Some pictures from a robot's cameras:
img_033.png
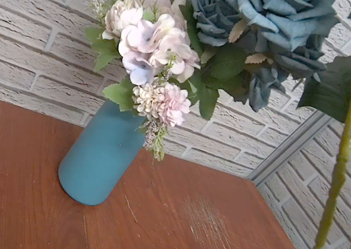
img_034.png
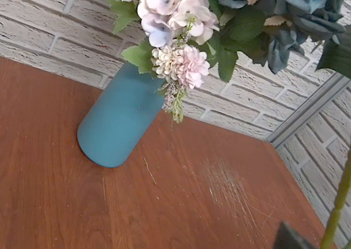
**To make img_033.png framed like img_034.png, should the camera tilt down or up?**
down

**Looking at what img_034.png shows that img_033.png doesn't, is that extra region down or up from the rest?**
down

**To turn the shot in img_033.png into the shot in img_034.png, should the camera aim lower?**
yes

